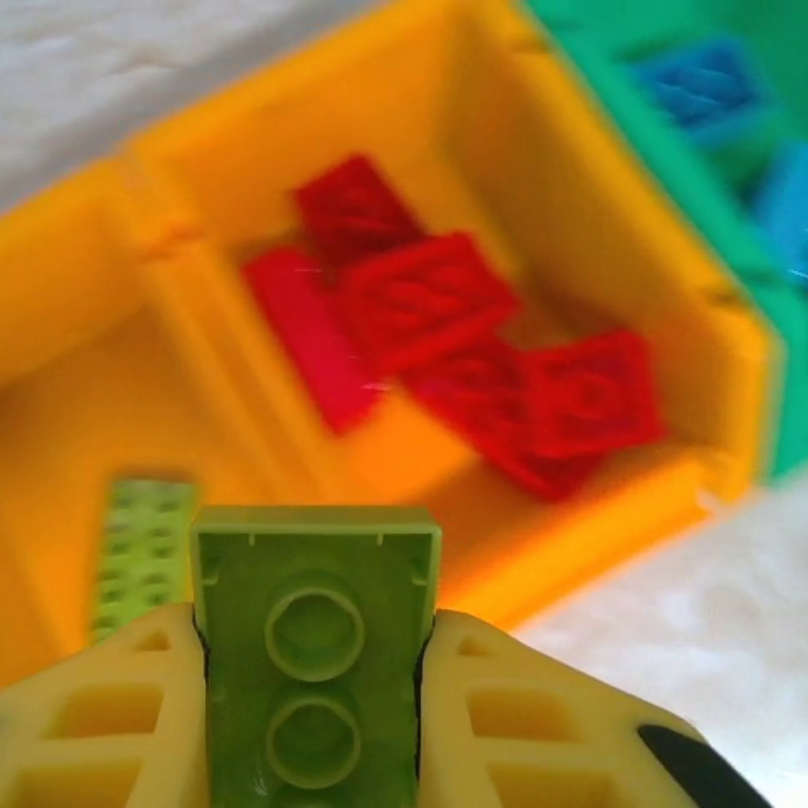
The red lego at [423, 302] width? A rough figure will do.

5cm

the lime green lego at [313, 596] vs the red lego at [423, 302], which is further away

The red lego

